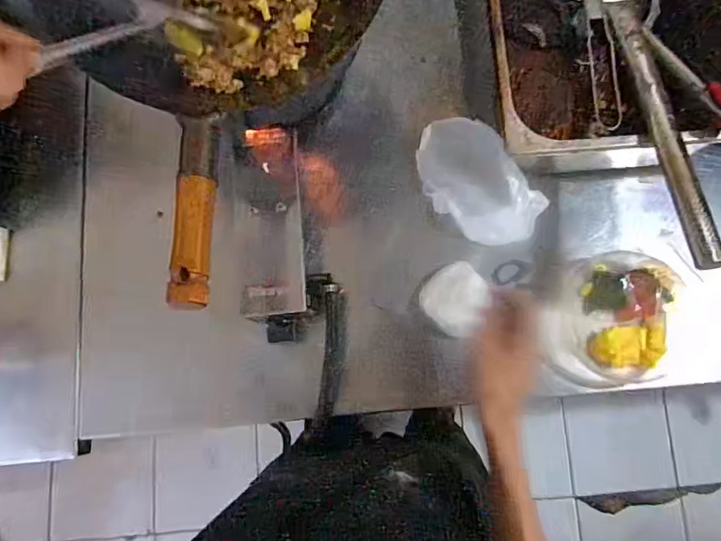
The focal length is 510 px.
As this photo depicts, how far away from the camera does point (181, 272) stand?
0.49 m

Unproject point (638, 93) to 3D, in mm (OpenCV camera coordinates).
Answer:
(323, -204, 561)

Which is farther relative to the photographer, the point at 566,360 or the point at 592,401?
the point at 592,401

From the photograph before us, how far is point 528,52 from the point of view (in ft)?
2.25

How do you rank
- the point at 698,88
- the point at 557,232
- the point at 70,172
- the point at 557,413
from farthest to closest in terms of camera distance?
the point at 557,413 > the point at 70,172 > the point at 557,232 > the point at 698,88

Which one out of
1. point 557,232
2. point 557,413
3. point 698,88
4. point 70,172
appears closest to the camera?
point 698,88

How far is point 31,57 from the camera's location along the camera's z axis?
42.8 centimetres

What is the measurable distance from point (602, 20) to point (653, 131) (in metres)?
0.18

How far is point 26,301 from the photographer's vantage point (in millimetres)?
775

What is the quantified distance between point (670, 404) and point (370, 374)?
1.31m

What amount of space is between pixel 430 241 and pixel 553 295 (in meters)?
0.18

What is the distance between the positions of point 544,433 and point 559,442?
0.05 metres

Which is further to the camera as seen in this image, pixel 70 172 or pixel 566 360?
pixel 70 172

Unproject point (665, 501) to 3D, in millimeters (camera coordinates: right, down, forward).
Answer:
(910, 689, 1403)

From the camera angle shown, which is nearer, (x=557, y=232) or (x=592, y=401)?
(x=557, y=232)

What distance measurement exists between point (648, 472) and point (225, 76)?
153.3cm

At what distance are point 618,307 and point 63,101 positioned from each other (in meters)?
0.80

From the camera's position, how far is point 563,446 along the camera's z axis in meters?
1.41

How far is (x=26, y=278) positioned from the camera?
0.77 m

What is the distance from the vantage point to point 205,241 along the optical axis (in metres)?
0.51

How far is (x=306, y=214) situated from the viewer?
0.72m

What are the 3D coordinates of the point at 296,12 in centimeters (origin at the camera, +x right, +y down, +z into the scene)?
(-7.4, -31.3, 63.9)

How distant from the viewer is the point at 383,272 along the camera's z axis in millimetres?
722
